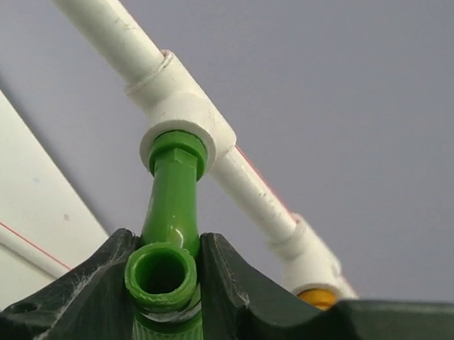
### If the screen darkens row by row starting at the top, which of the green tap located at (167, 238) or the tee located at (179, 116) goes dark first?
The tee

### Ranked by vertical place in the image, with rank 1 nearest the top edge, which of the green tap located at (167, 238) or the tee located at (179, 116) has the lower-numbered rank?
The tee

